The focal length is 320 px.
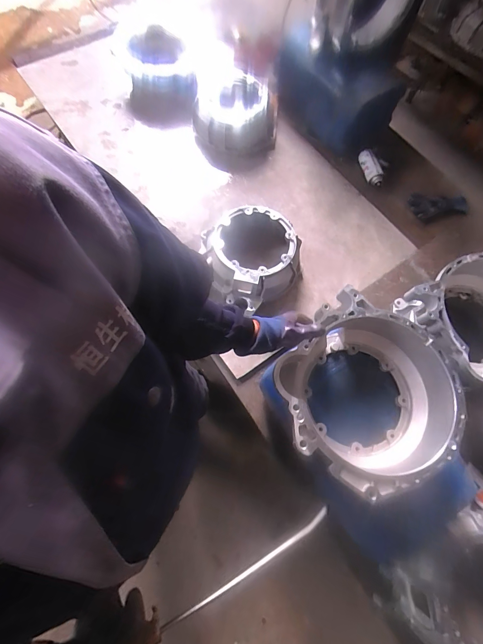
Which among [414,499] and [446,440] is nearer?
[446,440]

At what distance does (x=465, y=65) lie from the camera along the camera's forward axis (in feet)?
4.72

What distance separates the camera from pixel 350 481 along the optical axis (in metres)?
0.53

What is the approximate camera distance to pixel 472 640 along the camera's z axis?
0.71 m

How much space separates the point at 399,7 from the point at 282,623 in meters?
2.19

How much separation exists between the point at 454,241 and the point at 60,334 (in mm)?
1249

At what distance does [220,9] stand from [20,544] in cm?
260.5

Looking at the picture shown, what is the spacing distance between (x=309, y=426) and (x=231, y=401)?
72.0 centimetres

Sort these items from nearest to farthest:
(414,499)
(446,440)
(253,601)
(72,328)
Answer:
1. (72,328)
2. (446,440)
3. (414,499)
4. (253,601)

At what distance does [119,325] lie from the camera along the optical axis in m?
0.20

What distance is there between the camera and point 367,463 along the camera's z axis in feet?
2.03

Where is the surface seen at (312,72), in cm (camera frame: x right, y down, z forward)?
(28.4, -99.4, 125.4)

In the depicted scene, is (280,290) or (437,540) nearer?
(437,540)

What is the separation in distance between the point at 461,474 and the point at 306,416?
1.202ft

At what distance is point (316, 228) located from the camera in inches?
44.67

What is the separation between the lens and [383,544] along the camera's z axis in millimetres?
729

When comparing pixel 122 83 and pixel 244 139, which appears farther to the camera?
pixel 122 83

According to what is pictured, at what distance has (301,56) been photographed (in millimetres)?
1253

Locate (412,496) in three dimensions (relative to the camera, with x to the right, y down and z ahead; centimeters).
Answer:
(37.6, 38.3, 69.2)

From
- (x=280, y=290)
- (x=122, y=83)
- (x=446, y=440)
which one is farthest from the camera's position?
(x=122, y=83)

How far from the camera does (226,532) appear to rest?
116.5 cm

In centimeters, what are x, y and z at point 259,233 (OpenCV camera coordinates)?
(6.3, -30.5, 108.2)

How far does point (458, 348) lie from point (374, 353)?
19.5cm
